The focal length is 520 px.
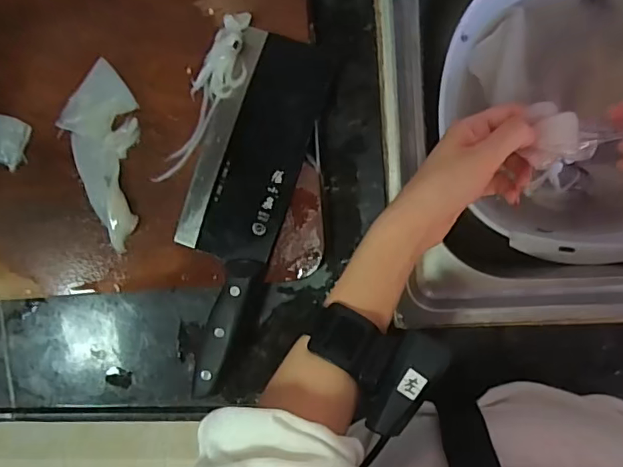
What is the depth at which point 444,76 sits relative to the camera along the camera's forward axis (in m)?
0.521

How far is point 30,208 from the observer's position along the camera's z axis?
1.534ft

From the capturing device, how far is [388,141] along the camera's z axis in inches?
17.29

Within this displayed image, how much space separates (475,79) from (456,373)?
0.317m

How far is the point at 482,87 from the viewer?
0.555 m

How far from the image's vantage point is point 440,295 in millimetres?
443

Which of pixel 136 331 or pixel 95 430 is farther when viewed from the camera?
pixel 95 430

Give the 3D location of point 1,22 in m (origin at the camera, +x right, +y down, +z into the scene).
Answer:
(-0.254, -0.172, 0.463)

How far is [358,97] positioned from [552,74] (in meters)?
0.255

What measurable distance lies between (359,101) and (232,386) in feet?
0.895

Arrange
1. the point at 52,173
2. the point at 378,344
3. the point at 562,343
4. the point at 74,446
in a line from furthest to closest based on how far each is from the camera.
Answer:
the point at 74,446
the point at 52,173
the point at 562,343
the point at 378,344

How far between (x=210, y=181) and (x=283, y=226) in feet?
0.228

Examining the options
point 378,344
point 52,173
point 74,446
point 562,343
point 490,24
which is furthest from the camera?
point 74,446

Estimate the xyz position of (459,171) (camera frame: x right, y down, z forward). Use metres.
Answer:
(0.099, -0.041, 0.343)

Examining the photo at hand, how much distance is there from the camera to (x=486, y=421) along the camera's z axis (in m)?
0.349

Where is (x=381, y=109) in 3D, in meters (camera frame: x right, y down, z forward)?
(0.059, -0.103, 0.440)

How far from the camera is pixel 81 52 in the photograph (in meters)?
0.456

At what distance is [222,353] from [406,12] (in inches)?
12.81

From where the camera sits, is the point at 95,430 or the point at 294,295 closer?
the point at 294,295

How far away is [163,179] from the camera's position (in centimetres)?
44.3

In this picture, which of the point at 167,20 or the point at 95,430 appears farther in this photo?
the point at 95,430

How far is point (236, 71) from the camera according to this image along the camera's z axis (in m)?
0.430

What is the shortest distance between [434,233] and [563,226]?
279mm
